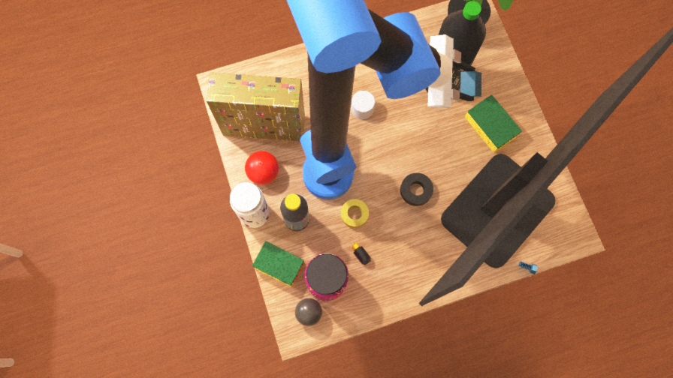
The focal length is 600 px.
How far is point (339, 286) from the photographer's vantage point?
1161 mm

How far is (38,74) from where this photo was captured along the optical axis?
7.758 ft

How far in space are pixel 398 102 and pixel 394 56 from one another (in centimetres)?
59.5

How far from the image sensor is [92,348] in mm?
2098

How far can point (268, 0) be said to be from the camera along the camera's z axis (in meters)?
2.463

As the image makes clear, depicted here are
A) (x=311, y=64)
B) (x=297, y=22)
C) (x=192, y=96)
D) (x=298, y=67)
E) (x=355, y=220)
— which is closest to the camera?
(x=297, y=22)

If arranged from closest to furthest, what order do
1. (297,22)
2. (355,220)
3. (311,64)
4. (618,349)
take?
(297,22) < (311,64) < (355,220) < (618,349)

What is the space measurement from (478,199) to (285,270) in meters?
0.449

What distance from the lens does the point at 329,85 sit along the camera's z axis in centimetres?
81.0

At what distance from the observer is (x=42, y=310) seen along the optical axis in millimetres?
2130

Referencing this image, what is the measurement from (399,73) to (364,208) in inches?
20.26

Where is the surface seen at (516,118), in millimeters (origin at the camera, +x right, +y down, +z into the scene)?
(412, -161, 1379)

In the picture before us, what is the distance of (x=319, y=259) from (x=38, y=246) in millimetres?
1461

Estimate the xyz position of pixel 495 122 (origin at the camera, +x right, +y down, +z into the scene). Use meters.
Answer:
(0.353, -0.148, 1.338)

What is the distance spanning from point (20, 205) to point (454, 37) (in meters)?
1.794

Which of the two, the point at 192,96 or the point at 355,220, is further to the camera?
the point at 192,96

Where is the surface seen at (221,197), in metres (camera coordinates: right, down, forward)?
(-0.430, 0.032, 2.245)

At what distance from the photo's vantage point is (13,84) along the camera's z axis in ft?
7.718

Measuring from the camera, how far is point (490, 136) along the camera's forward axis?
4.359 feet

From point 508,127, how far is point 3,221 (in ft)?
6.059

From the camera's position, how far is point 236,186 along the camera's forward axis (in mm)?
1174

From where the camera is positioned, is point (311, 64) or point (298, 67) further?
point (298, 67)
